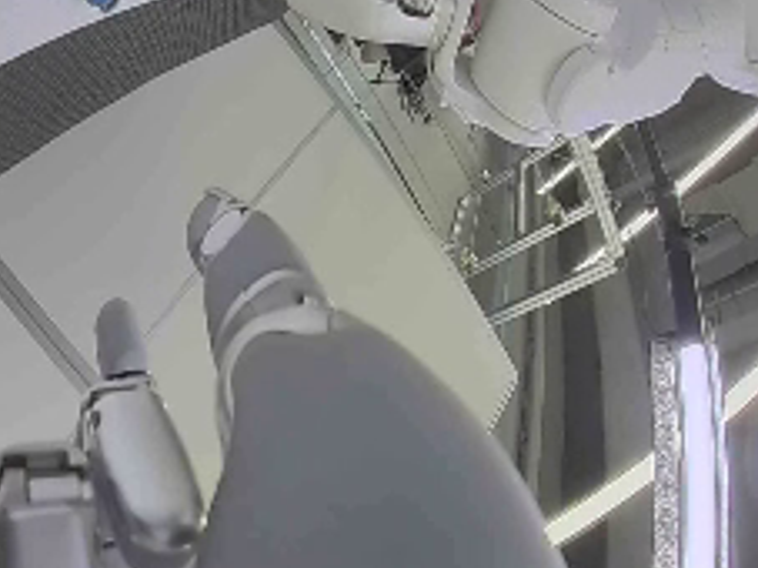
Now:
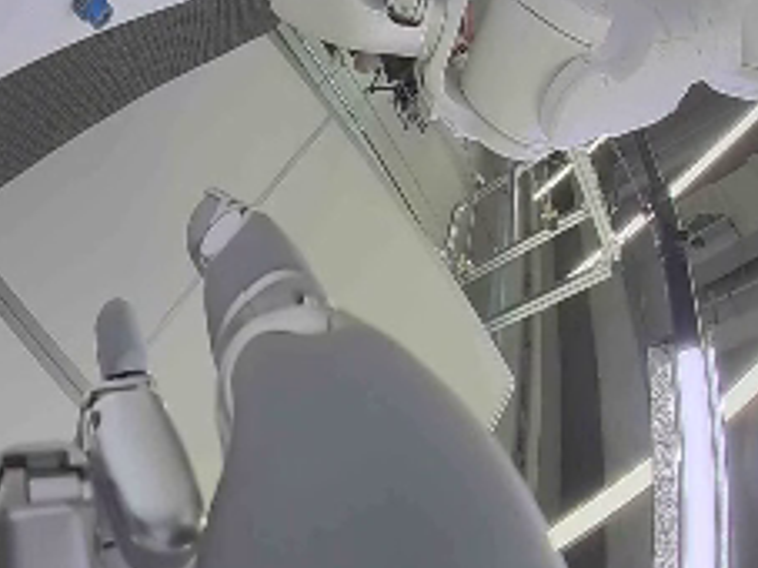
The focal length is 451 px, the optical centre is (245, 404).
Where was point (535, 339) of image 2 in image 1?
[539, 332]
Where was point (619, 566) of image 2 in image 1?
[619, 562]
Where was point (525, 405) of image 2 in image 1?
[528, 398]
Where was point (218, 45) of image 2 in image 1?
[225, 31]
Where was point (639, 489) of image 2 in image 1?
[640, 485]
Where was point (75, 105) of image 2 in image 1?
[82, 90]
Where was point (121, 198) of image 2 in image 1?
[126, 186]
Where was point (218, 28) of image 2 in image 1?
[225, 15]
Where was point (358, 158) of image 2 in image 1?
[363, 149]
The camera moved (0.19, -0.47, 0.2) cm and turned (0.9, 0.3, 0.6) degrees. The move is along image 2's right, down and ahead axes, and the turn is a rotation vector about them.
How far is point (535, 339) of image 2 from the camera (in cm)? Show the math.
In image 1: (539, 332)
Lens distortion: too large to triangulate
Depth ≈ 271.9 cm
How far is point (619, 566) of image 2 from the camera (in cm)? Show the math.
In image 1: (619, 562)
Lens distortion: too large to triangulate
Depth ≈ 181.6 cm
